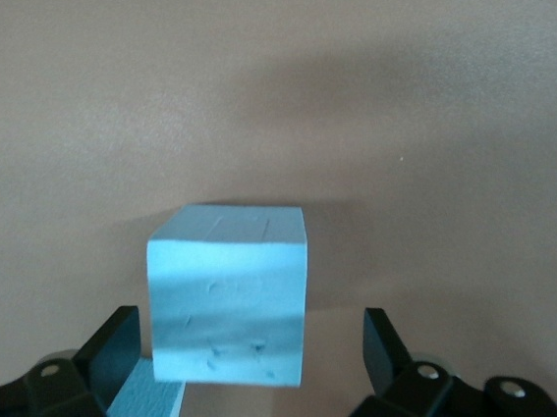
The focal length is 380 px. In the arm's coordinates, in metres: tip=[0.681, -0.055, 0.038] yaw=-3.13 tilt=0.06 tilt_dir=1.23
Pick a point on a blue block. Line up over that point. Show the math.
Blue block: pixel (227, 288)
Spot straight below the gripper: (251, 329)
Offset right in the image ≈ -0.007 m
Offset up in the image ≈ 0.027 m
Image right, in the arm's axes = (cos(yaw), sin(yaw)) = (cos(-3.13), sin(-3.13)) = (-1.000, -0.012)
Image up, in the arm's axes = (-sin(yaw), cos(yaw)) = (0.012, -1.000)
Move = offset right × image right + offset up × image up = -0.007 × (-1.000, -0.012) + 0.027 × (0.012, -1.000) = (0.007, -0.027) m
New position = tip + move = (0.681, -0.055) + (0.007, -0.027) = (0.688, -0.082) m
Distance to move = √(0.007² + (-0.027)²) = 0.028 m
Lined up already (within 0.02 m)? 0.028 ≥ 0.02, so no
